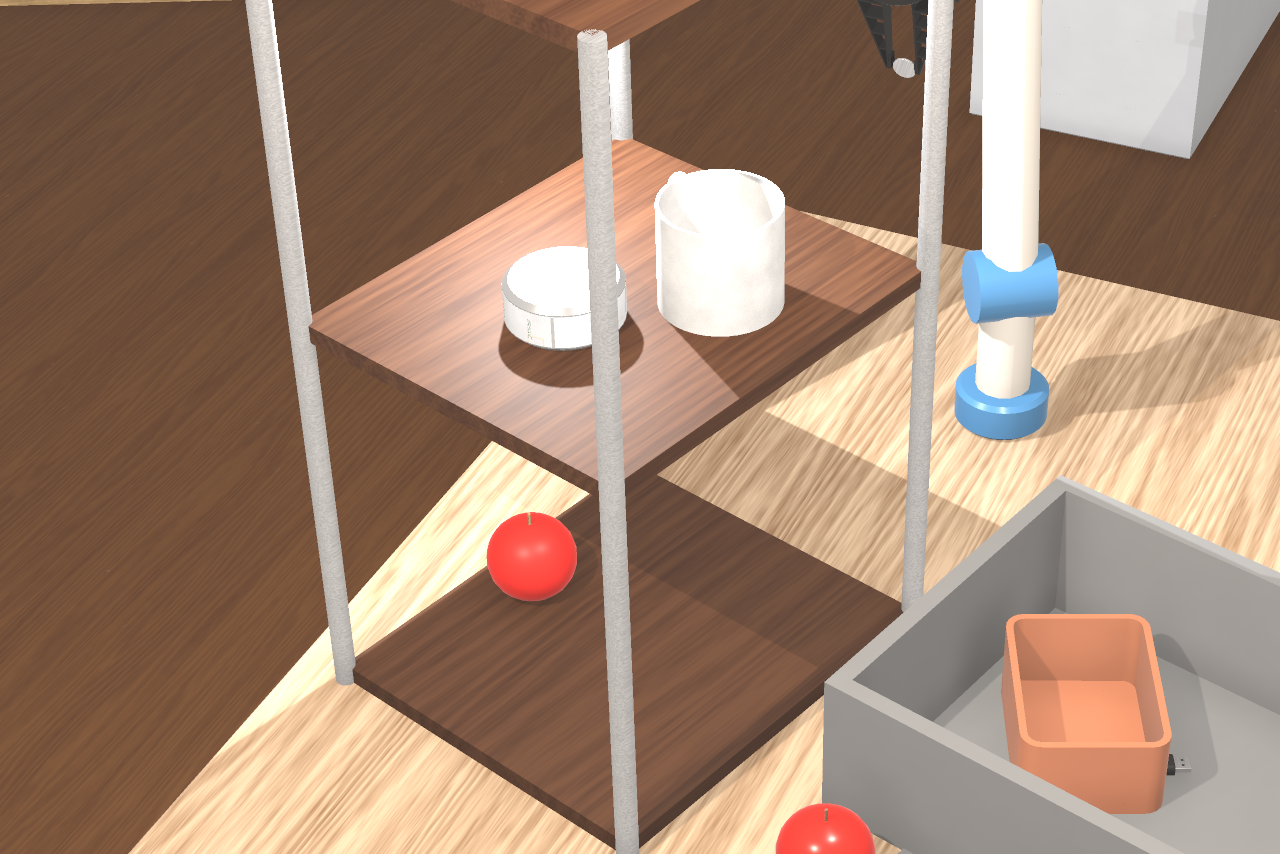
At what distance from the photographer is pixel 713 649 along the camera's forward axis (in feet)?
6.38

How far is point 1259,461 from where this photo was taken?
2138mm

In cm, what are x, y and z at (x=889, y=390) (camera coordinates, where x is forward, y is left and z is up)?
(223.5, -22.1, 3.2)

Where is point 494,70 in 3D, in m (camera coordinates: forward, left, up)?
(4.050, 0.233, 0.572)

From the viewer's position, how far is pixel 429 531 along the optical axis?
6.866 feet

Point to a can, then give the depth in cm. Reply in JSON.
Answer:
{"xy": [554, 298], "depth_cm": 170.4}

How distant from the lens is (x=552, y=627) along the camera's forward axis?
1.97 metres

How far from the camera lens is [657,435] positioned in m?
1.64

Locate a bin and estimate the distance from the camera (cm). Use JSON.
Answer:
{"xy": [1087, 703], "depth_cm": 189.6}

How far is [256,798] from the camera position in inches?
72.74

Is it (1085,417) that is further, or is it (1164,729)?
(1085,417)

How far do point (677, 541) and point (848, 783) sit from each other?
12.82 inches

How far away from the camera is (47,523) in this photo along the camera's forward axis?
3.14 metres

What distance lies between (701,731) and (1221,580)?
0.40m

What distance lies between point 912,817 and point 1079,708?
20.0cm

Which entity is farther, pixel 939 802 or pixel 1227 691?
pixel 1227 691

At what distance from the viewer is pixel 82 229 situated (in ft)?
12.12

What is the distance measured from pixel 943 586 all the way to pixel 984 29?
474 mm

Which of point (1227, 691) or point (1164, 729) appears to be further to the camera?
point (1227, 691)
